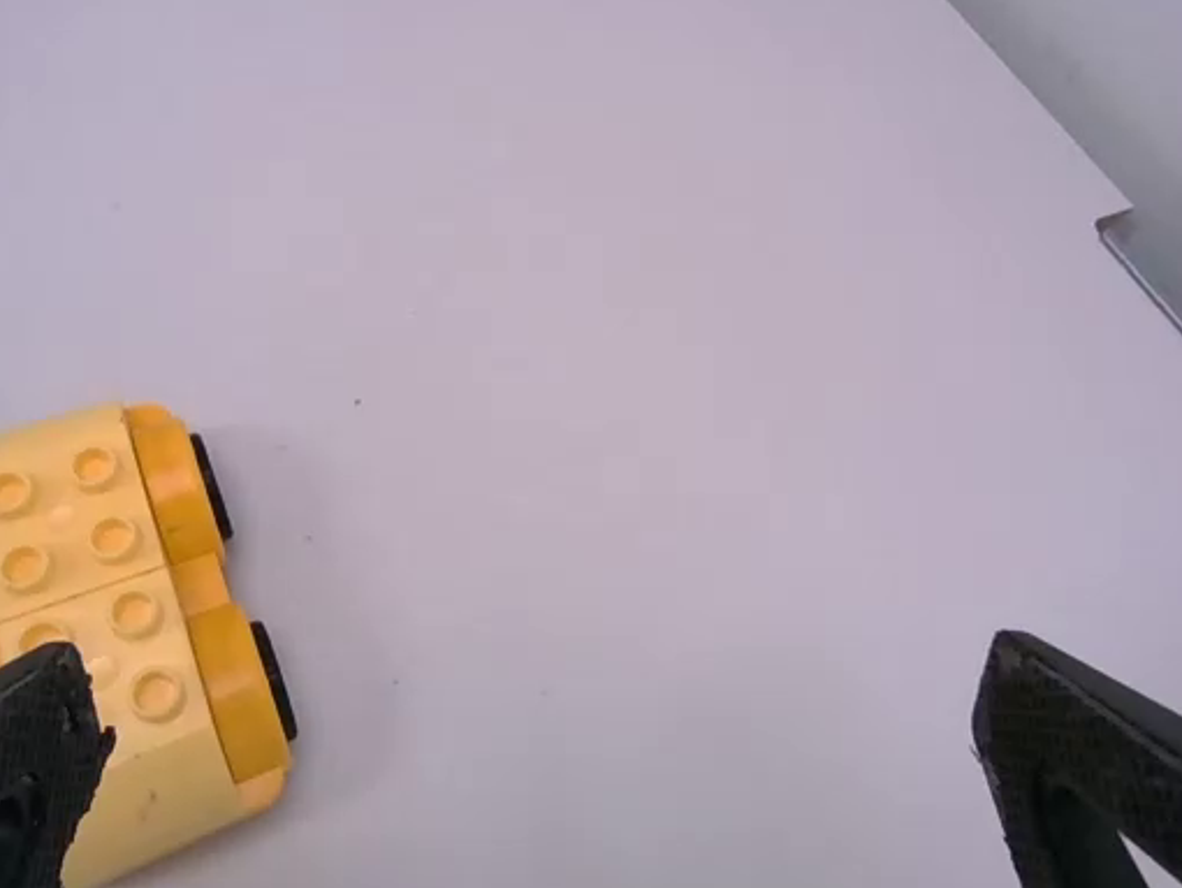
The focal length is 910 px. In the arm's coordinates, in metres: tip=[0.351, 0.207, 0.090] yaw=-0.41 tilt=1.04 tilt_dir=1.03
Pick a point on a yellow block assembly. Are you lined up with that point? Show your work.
Yellow block assembly: at (77, 529)
Going straight down, the gripper lands at: (414, 823)
Offset right in the image ≈ -0.075 m
Offset up in the image ≈ 0.046 m
Image right, in the arm's axes = (cos(yaw), sin(yaw)) = (cos(-0.41), sin(-0.41)) = (0.917, -0.399)
Image up, in the arm's axes = (-sin(yaw), cos(yaw)) = (0.399, 0.917)
Move = offset right × image right + offset up × image up = -0.075 × (0.917, -0.399) + 0.046 × (0.399, 0.917) = (-0.050, 0.072) m
Goal = tip + move = (0.351, 0.207) + (-0.050, 0.072) = (0.301, 0.279) m
Length of the move = √((-0.050)² + 0.072²) = 0.088 m
Lined up (within 0.02 m)? 0.088 ≥ 0.02, so no
